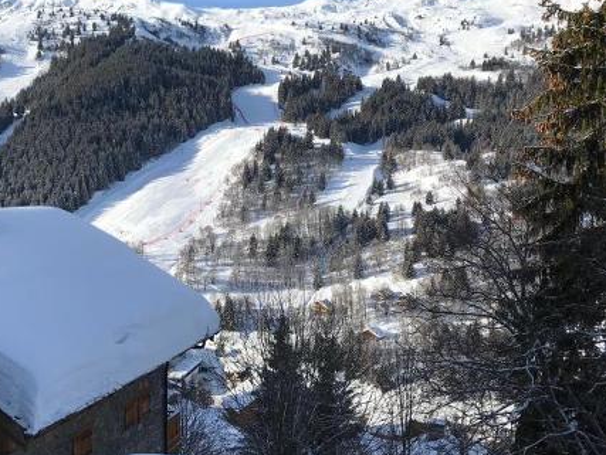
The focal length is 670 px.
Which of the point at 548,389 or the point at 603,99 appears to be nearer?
the point at 548,389

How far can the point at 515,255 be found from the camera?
13.4 meters

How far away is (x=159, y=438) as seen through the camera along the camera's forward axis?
15.8 meters

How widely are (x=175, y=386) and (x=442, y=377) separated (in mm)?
21941

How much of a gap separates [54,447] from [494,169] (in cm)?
994

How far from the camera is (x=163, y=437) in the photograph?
15.9 metres

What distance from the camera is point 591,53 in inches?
479

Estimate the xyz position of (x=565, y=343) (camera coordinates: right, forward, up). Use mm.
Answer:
(4332, 11373, -1922)

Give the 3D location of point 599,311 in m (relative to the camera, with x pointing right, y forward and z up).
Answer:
(4.94, 11.49, -1.39)

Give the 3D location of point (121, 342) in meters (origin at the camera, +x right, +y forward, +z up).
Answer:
(-3.33, 12.07, -2.11)

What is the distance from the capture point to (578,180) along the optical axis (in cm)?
1215

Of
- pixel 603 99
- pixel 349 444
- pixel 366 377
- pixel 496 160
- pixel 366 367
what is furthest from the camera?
pixel 366 377

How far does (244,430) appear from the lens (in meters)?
23.6

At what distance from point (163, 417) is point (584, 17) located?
12477 mm

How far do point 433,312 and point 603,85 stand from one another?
16.3 feet

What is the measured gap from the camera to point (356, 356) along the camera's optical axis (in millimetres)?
33123

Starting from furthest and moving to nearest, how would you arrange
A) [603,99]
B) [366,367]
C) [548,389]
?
[366,367], [603,99], [548,389]

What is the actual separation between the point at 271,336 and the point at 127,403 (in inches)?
508

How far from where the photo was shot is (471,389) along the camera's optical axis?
1014cm

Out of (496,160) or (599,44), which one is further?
(496,160)

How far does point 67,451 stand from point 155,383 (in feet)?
13.0

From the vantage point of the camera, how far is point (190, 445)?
24673 millimetres

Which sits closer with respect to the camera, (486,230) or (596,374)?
(596,374)
